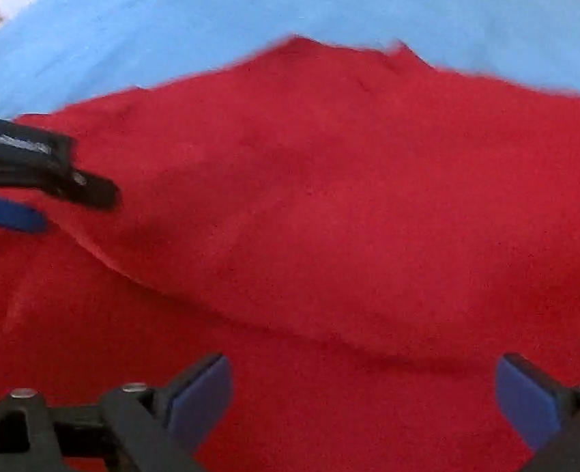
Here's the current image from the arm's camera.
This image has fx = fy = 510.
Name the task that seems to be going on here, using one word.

Folding

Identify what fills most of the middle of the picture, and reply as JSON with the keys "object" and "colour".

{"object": "cloth", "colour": "red"}

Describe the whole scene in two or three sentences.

A large piece of red fabric with soft folds lies over a light blue surface. Black gripper parts with blue pads reach in from the bottom corners, and another black and blue device pokes in from the left edge. The picture is somewhat blurry.

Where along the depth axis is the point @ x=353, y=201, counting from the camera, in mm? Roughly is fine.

About 257 millimetres

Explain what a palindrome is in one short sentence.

A palindrome is a word or phrase that reads the same forwards and backwards.

